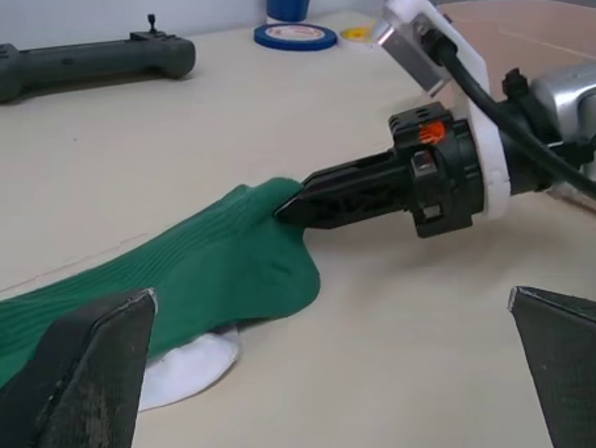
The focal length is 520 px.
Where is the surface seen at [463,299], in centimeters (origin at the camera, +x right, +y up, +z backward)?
(8.6, -3.9, -27.3)

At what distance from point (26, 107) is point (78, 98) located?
1.94 inches

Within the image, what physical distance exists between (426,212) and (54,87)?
445mm

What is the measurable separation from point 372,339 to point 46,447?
0.202 meters

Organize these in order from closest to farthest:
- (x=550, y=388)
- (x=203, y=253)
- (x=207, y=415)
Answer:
1. (x=550, y=388)
2. (x=207, y=415)
3. (x=203, y=253)

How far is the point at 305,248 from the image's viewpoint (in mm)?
302

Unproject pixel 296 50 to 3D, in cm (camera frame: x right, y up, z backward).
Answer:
(-0.2, 23.0, -71.1)

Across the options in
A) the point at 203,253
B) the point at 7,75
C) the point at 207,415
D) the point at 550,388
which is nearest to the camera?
the point at 550,388

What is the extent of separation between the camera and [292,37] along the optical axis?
2.427 ft

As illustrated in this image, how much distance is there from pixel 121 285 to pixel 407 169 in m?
0.155

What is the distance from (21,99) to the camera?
519mm

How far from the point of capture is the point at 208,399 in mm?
214

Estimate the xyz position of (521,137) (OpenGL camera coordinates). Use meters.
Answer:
(0.094, 0.036, -0.223)

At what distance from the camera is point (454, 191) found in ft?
0.849

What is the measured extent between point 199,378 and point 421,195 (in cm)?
13.6

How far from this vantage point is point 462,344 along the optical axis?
0.245 meters

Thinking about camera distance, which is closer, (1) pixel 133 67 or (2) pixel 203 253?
(2) pixel 203 253

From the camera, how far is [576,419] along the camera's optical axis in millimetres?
80

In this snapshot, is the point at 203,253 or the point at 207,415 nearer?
the point at 207,415

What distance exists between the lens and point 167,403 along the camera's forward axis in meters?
0.212

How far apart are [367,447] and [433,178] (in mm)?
128

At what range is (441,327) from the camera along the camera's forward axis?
255mm

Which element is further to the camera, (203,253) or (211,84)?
(211,84)
